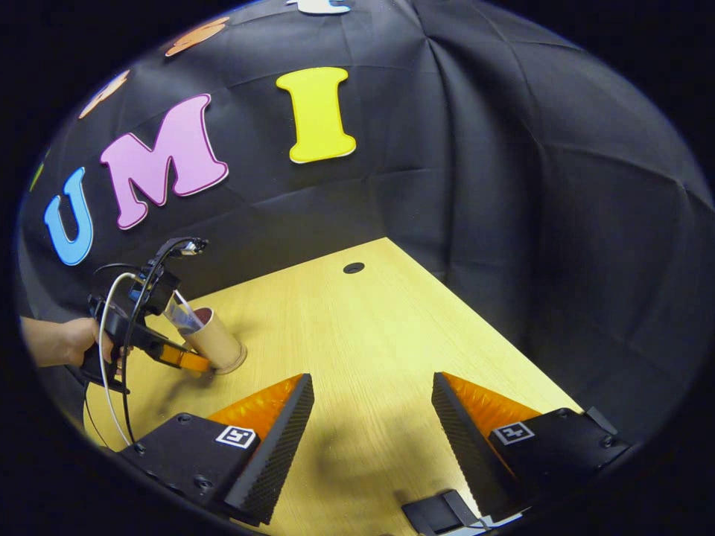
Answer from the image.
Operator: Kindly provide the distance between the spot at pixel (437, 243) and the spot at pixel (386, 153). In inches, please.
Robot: ~13.2 inches
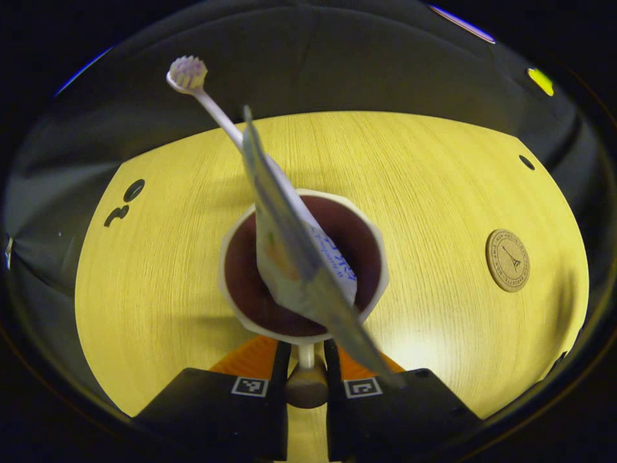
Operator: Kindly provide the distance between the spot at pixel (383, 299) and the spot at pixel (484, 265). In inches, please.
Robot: ~5.4 inches
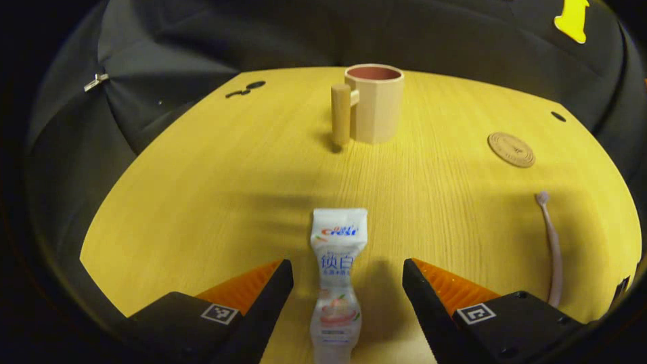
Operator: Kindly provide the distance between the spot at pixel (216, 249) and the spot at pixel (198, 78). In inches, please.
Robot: ~25.8 inches
